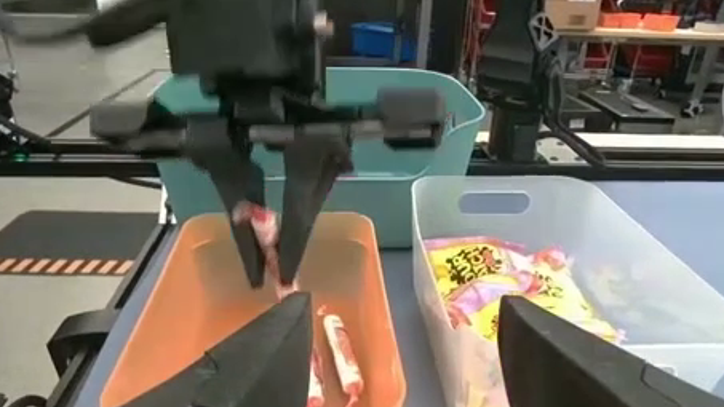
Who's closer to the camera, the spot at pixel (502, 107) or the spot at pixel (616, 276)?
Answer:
spot at pixel (616, 276)
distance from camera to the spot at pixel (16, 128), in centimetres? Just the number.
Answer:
58.1
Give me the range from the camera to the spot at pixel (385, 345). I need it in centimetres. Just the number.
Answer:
25.2
